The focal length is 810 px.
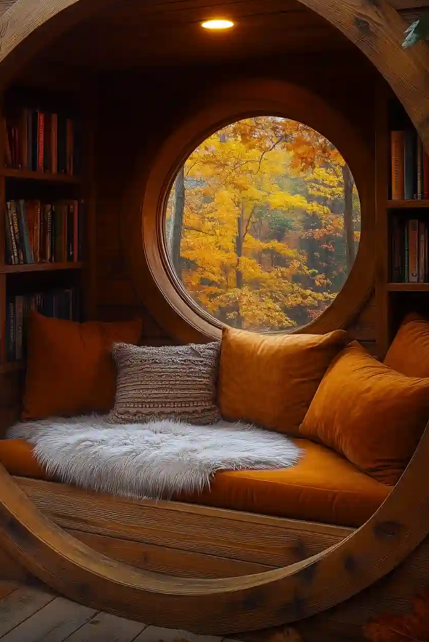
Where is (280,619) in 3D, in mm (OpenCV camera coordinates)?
(205, 935, 2621)

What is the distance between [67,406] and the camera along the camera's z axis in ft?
12.3

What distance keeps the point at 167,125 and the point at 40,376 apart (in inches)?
57.8

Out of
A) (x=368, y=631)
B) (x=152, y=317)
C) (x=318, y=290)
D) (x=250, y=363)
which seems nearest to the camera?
(x=368, y=631)

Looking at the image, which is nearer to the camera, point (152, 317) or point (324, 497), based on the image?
point (324, 497)

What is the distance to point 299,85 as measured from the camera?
3.83m

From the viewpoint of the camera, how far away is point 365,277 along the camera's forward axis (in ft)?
12.3

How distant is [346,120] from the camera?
375cm

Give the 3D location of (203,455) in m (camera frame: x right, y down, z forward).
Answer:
(-0.04, 0.50, 3.06)

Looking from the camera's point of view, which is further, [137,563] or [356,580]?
[137,563]

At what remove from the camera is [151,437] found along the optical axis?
3289 mm

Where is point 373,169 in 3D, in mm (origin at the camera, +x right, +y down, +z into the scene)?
(730, -698, 3726)

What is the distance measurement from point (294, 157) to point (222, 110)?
2110 millimetres

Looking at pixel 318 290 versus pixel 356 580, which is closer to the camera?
pixel 356 580

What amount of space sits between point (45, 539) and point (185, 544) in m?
0.53

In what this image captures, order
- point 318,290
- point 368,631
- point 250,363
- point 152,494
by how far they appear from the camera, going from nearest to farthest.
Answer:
point 368,631 → point 152,494 → point 250,363 → point 318,290

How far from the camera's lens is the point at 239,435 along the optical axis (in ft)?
11.1

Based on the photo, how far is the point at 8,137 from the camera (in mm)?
3753

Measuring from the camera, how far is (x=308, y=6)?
247 centimetres

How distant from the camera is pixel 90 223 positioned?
4349 mm

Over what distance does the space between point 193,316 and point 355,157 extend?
1.15 meters

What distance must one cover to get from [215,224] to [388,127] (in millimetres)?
3471

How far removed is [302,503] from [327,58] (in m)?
2.10
